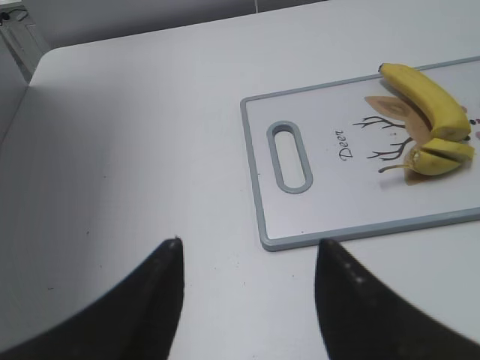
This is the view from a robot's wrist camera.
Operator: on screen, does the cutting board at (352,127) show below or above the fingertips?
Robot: Above.
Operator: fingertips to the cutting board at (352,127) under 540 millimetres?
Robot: Yes.
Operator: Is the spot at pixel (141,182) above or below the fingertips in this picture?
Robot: Above.
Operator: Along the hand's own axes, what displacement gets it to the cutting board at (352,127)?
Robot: Right: 129 millimetres, down: 41 millimetres, forward: 326 millimetres.
